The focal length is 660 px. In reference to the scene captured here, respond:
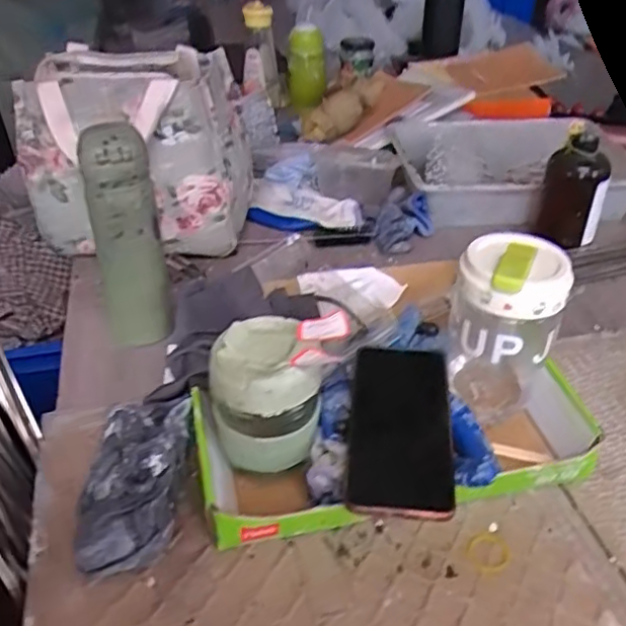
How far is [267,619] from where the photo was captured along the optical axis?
431 mm

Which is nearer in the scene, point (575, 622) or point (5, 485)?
point (575, 622)

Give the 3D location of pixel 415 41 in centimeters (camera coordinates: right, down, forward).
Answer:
(22.6, -59.9, 144.9)

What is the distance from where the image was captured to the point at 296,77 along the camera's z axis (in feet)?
3.834

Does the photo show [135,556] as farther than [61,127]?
No

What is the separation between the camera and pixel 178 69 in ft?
2.464

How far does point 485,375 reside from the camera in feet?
1.910

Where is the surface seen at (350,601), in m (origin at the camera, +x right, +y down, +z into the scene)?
(0.025, 0.193, 0.441)

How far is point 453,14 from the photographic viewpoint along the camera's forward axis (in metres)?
1.249

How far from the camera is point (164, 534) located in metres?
0.450

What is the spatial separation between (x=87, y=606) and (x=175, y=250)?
1.425 feet

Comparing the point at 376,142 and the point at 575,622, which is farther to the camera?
the point at 376,142

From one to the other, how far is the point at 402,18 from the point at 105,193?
1.075 meters

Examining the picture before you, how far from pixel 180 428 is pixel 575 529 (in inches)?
12.11

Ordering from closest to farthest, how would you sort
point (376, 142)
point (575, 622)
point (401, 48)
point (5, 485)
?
point (575, 622) → point (5, 485) → point (376, 142) → point (401, 48)

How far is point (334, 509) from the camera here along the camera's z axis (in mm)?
448

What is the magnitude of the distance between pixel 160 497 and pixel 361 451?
0.146 metres

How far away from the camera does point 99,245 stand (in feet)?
2.044

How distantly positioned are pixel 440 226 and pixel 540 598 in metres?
0.524

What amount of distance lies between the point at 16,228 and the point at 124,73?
442 millimetres

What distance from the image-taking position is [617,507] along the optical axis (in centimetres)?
50.1

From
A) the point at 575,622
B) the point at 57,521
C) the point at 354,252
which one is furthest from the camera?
the point at 354,252

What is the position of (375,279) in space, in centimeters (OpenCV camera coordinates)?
(6.4, -3.5, 67.3)
